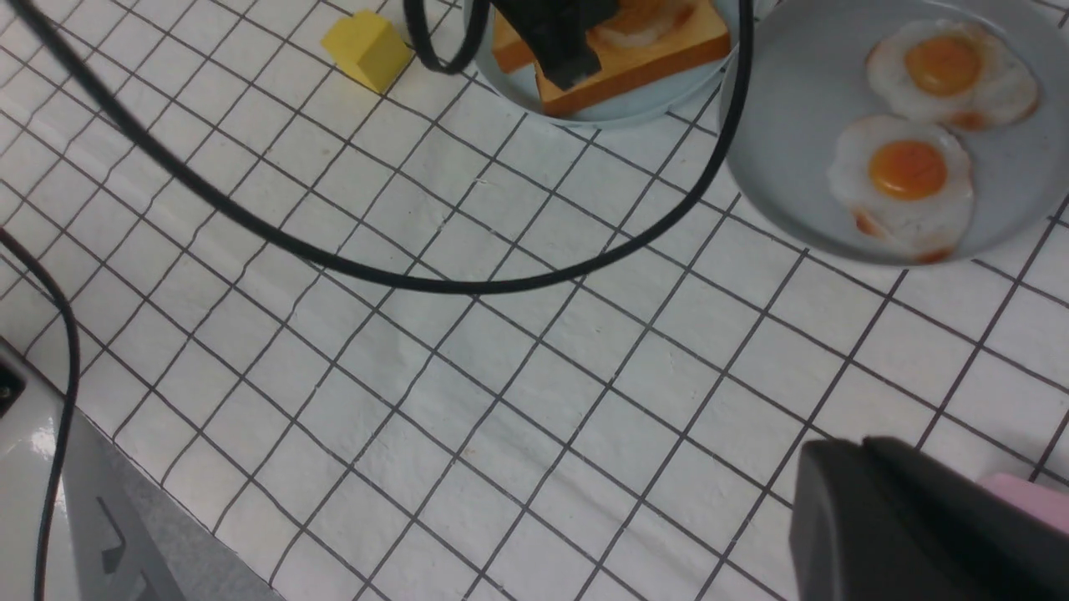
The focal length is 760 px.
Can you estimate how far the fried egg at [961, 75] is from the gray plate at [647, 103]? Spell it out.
Seventeen centimetres

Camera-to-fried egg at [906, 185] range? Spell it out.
Forty centimetres

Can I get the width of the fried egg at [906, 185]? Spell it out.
Eight centimetres

